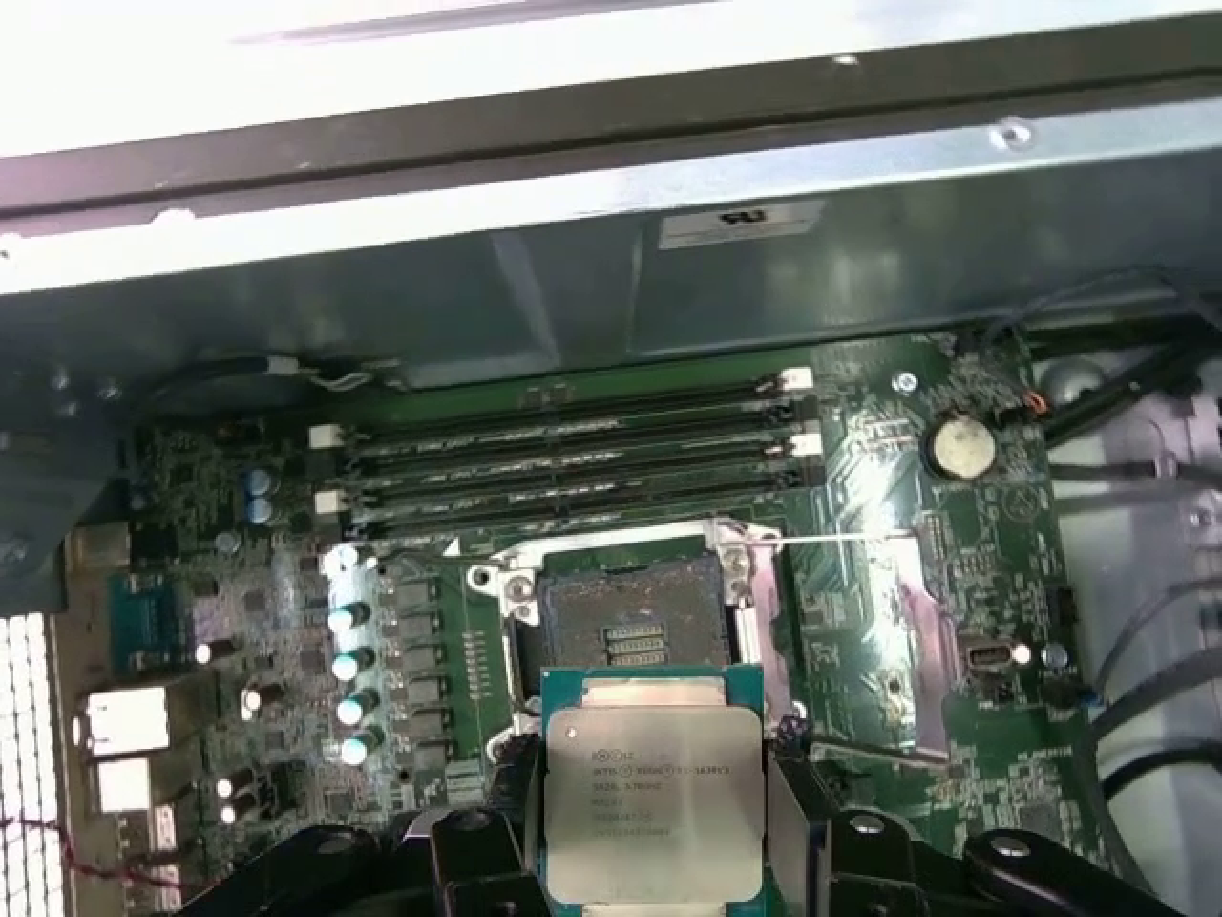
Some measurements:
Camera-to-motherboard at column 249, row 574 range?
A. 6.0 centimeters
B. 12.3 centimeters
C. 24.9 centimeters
C
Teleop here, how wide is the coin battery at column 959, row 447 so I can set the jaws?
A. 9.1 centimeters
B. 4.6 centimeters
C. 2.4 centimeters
C
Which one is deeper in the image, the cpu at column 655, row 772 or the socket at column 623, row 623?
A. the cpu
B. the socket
B
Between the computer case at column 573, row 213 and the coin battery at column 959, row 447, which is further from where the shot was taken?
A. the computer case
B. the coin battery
B
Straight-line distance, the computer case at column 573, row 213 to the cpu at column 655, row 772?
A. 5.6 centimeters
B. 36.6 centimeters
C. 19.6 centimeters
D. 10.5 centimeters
D
